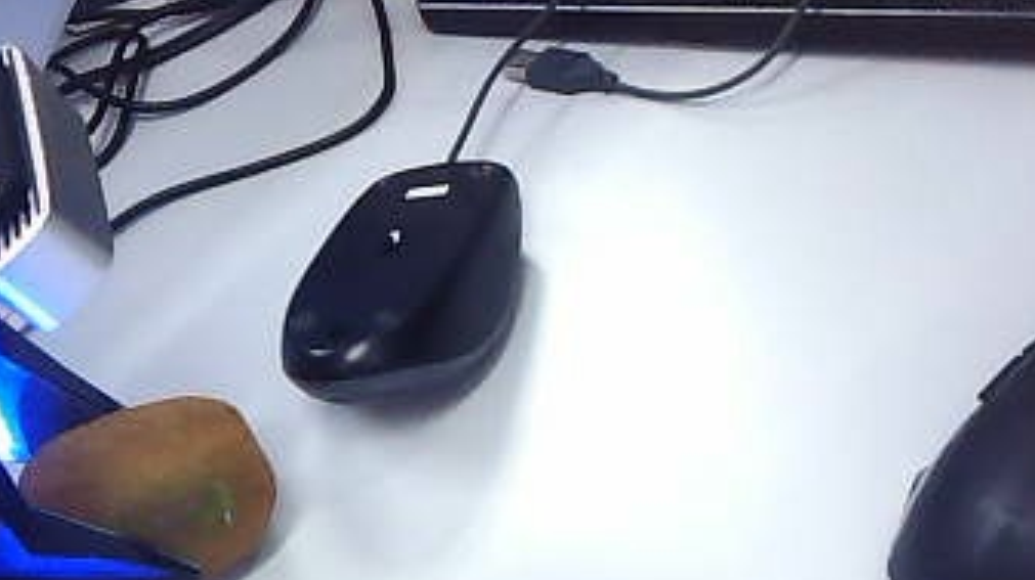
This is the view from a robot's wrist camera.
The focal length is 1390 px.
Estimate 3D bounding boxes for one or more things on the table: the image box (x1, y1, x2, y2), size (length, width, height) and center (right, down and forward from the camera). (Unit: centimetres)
- black computer mouse: [283, 163, 522, 402], [9.9, 5.4, 4.5], [-3.0, 0.4, 42.2] cm

